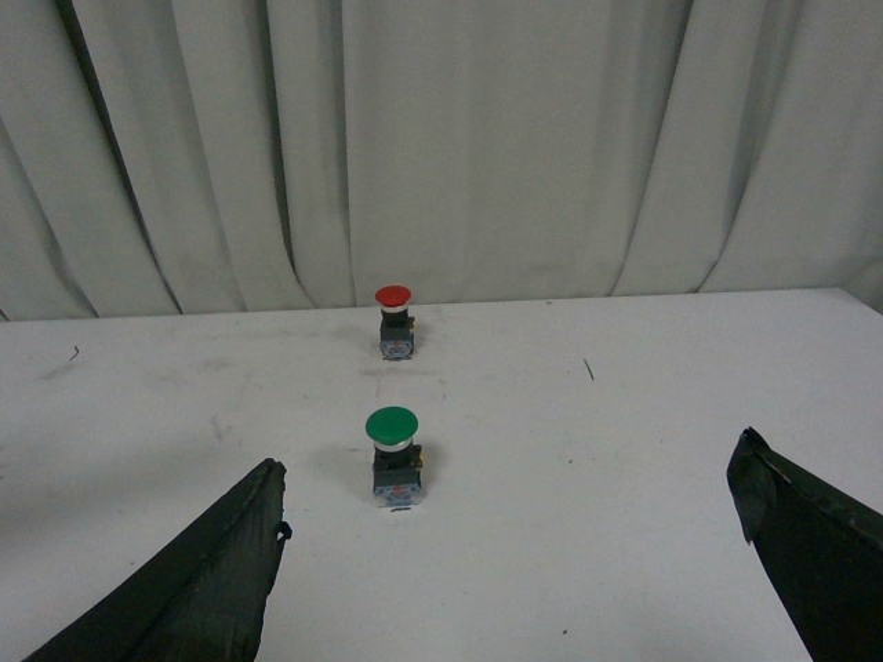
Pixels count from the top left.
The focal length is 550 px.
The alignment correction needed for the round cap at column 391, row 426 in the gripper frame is 4.6 cm to the left and 18.2 cm down.
